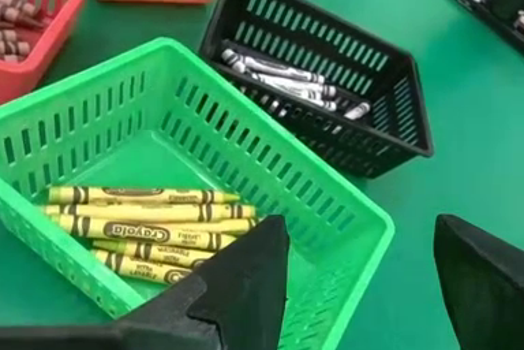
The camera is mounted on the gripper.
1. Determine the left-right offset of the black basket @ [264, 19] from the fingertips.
5.3 cm left.
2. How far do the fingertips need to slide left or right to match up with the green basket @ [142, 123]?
10.9 cm left.
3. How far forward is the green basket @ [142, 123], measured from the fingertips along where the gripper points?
Roughly 13.8 cm.
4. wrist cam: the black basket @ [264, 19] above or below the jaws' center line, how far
4.1 cm up.
